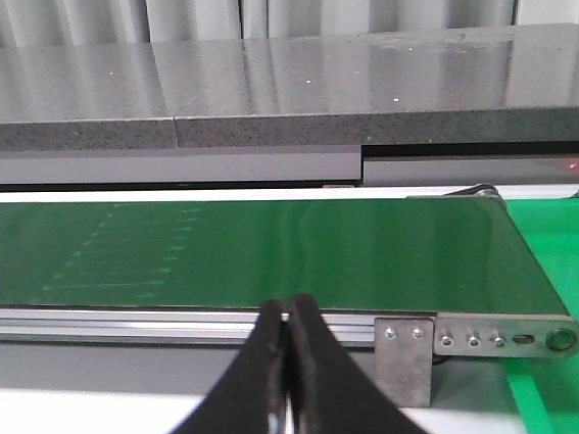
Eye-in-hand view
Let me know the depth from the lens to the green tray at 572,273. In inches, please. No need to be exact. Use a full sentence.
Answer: Along the camera's viewing axis, the green tray at 572,273 is 17 in out.
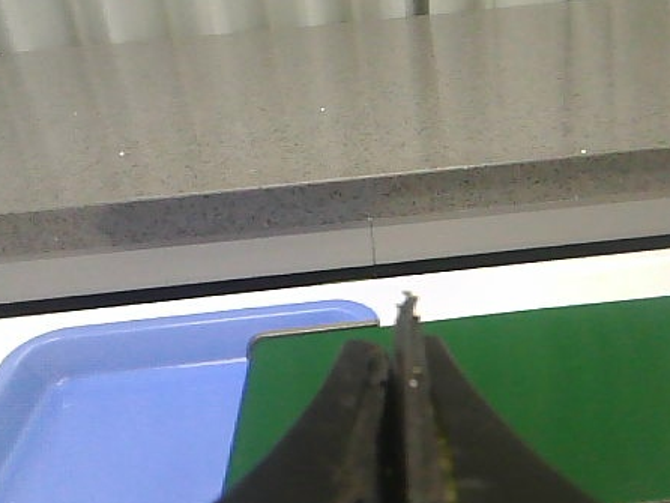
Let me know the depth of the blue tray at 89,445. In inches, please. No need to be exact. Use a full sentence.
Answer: Along the camera's viewing axis, the blue tray at 89,445 is 19 in out.
